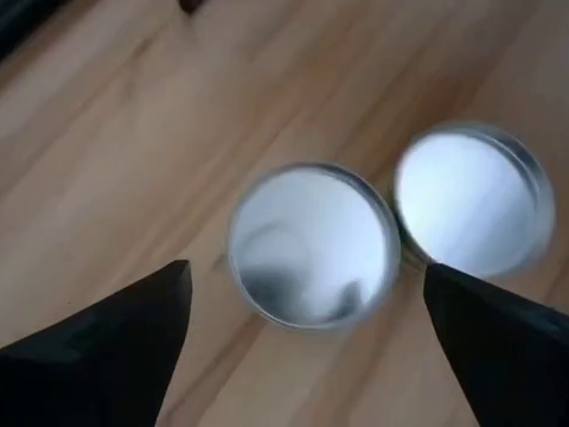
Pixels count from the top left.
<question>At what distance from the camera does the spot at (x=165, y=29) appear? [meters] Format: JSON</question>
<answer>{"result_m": 0.278}</answer>
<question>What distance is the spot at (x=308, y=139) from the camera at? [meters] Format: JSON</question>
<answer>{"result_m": 0.266}</answer>
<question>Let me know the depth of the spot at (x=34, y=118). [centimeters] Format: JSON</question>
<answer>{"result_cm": 25.6}</answer>
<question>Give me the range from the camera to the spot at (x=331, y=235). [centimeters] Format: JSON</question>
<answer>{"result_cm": 15.5}</answer>
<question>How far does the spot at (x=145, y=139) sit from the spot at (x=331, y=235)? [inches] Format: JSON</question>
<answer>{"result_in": 6.4}</answer>
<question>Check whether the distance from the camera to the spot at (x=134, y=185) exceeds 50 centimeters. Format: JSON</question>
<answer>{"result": false}</answer>
